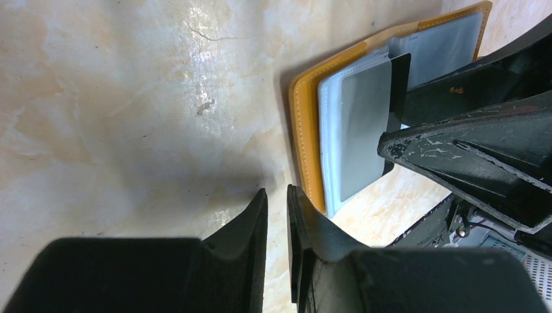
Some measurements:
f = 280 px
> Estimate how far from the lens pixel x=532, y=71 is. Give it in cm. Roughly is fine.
Approximately 15 centimetres.
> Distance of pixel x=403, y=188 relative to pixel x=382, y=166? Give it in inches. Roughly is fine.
Straight line: 4 inches.
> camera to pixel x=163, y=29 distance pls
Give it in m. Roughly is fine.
That's 0.09 metres.
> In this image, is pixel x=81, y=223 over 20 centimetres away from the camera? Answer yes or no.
no
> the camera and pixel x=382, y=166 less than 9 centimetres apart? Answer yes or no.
no
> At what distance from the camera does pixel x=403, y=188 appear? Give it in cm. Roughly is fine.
It's about 28 centimetres away.
